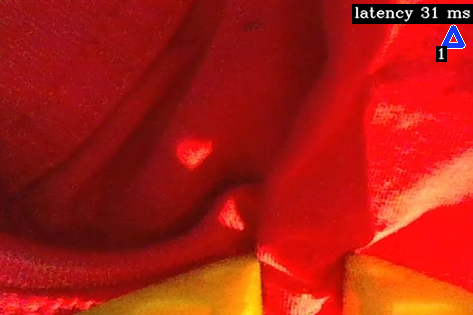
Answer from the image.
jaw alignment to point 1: Right by 2.4 centimetres, up by 4.8 centimetres.
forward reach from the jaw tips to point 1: 0.7 centimetres.
